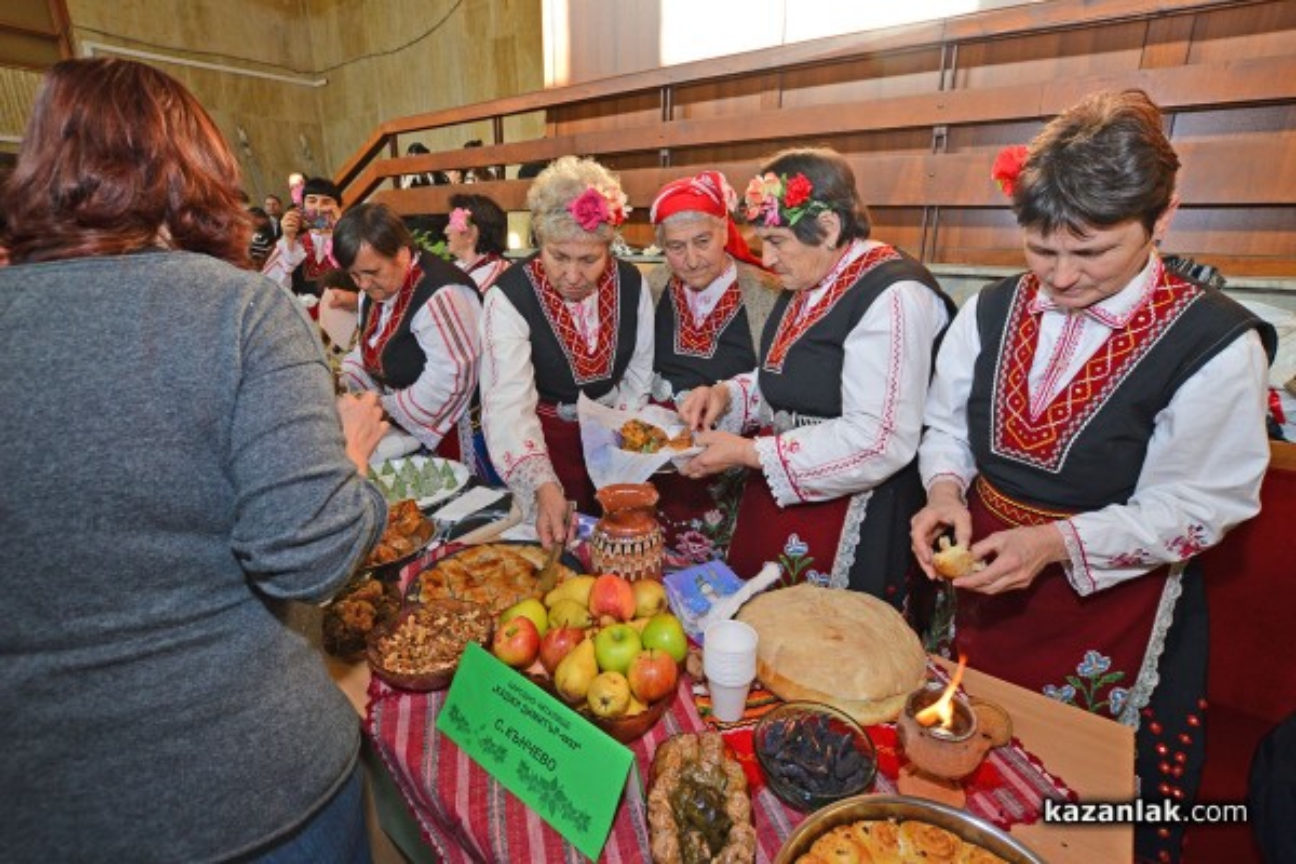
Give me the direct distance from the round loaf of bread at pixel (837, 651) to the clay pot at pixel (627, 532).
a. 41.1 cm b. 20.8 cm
a
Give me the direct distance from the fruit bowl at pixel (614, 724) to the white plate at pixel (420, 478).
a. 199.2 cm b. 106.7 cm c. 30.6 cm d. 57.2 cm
b
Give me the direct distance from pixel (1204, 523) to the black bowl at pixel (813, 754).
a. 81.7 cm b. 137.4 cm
a
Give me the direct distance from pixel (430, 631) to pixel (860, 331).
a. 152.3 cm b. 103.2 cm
b
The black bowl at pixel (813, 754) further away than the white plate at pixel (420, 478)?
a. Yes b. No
b
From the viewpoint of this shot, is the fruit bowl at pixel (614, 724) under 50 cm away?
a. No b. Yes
a
